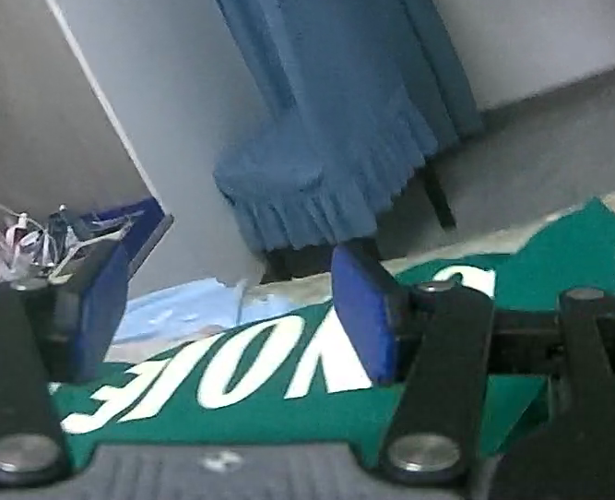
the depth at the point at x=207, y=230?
1.74 metres

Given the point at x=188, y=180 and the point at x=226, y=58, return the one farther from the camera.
The point at x=226, y=58

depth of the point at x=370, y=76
1.56 metres

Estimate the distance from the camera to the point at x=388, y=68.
1.60 metres

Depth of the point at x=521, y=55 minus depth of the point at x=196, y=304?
1.14 metres

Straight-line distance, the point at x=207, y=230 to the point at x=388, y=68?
0.61 metres

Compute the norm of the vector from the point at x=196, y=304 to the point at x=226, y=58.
1.31 metres

